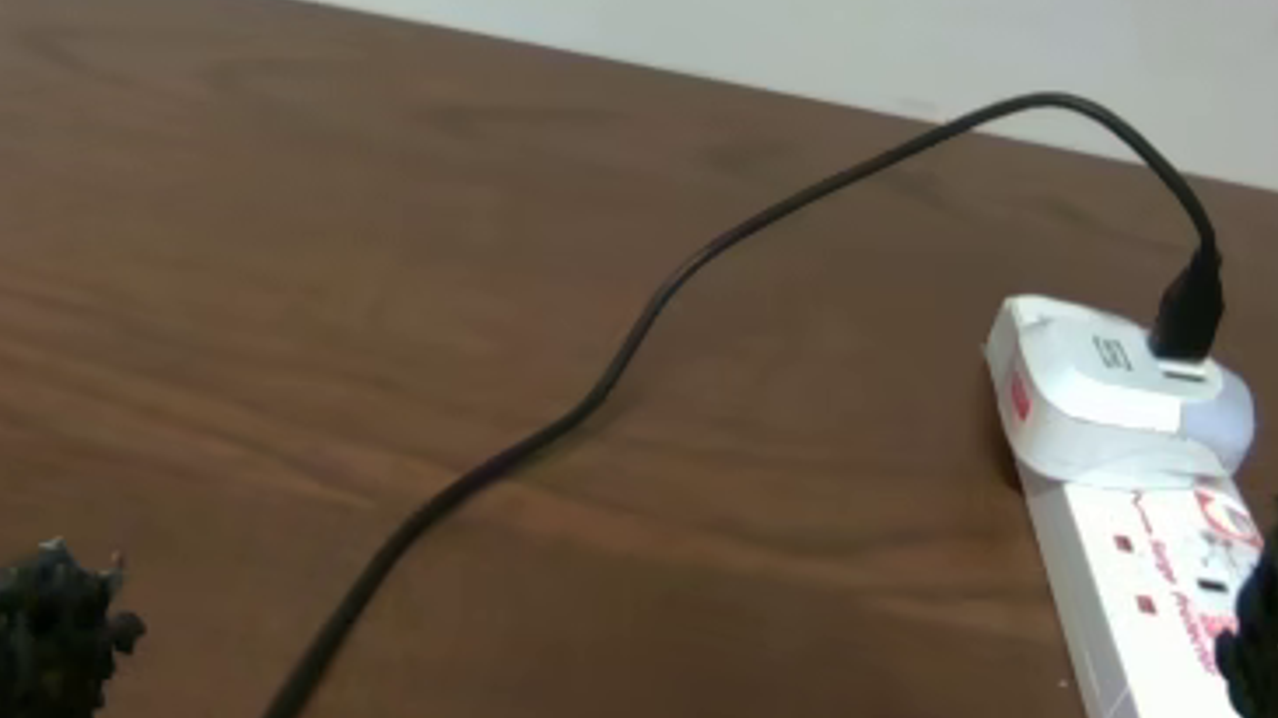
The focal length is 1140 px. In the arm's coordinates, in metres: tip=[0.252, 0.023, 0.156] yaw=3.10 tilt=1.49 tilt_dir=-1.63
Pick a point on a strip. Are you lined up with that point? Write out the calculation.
Strip: pixel (1153, 632)
Going straight down, the gripper lands: below the image
Error right in the image ≈ 0.150 m
Error up in the image ≈ 0.138 m
Image right, in the arm's axes = (cos(yaw), sin(yaw)) = (cos(3.10), sin(3.10)) = (-0.999, 0.042)
Image up, in the arm's axes = (-sin(yaw), cos(yaw)) = (-0.042, -0.999)
Move = error right × image right + error up × image up = 0.150 × (-0.999, 0.042) + 0.138 × (-0.042, -0.999) = (-0.156, -0.132) m
New position = tip + move = (0.252, 0.023) + (-0.156, -0.132) = (0.096, -0.109) m
Distance to move = √((-0.156)² + (-0.132)²) = 0.204 m
Lined up (within 0.02 m)? 0.204 ≥ 0.02, so no
